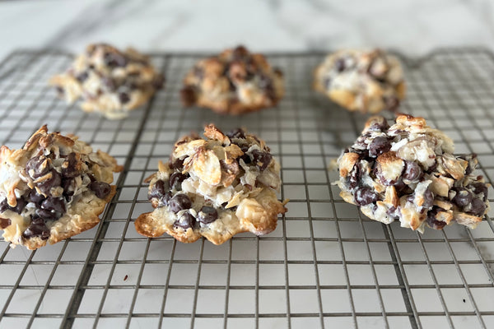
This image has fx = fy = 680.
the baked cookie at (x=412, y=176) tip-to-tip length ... 0.06 metres
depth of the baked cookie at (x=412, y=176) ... 0.26 metres
